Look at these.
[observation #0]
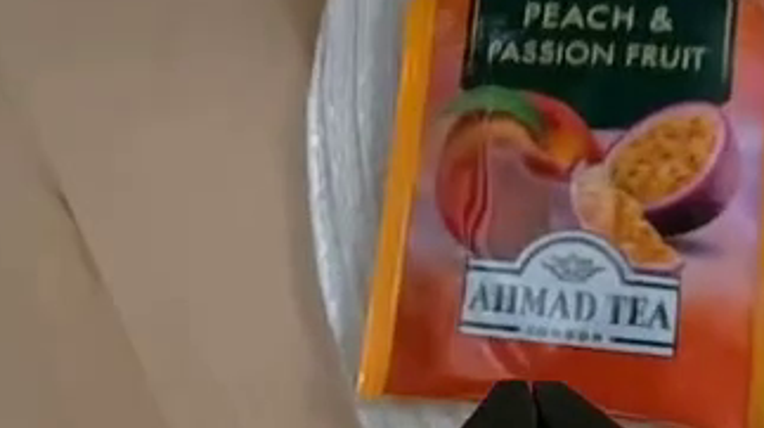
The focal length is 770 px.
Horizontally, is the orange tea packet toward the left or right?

right

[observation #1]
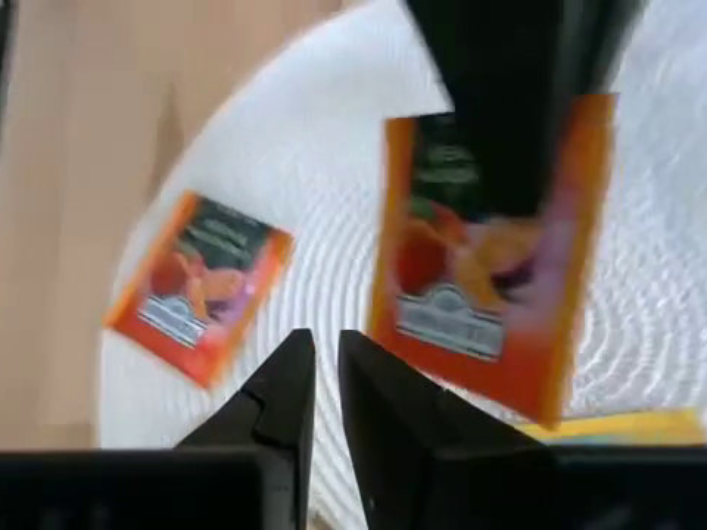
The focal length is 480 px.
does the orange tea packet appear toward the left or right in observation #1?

left

